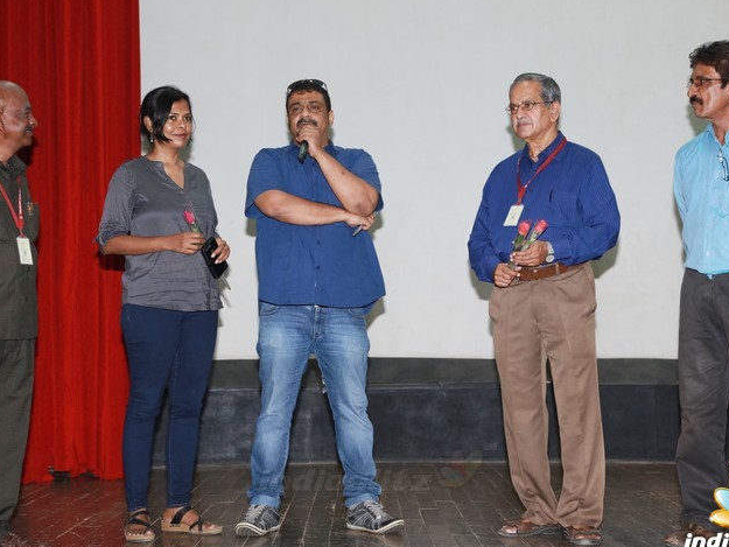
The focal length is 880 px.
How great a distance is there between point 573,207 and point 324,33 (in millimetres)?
2534

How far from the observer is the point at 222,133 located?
5.29 m

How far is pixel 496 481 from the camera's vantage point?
4.53 meters

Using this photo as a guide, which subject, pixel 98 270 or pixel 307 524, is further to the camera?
pixel 98 270

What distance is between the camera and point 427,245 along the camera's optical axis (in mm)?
5334

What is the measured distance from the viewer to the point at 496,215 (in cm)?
354

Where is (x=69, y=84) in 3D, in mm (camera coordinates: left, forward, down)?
(1599, 4764, -1024)

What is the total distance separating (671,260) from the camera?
5.38 metres

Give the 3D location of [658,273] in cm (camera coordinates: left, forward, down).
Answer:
(-181, 538, 0)

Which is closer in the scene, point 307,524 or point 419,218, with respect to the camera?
point 307,524

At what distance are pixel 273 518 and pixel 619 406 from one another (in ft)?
8.03

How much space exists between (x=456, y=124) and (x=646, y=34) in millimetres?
1300

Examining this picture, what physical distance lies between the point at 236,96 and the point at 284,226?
2.07 meters

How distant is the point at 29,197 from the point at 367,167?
4.38 feet

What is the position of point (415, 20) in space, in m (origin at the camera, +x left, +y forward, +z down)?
(-0.31, 5.34, -1.54)

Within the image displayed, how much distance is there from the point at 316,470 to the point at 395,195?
1702 millimetres

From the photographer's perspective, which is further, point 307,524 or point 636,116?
point 636,116

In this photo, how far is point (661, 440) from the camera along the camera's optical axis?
16.6ft

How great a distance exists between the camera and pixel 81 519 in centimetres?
375

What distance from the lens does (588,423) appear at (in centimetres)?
328

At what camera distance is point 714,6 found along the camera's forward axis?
5384 millimetres
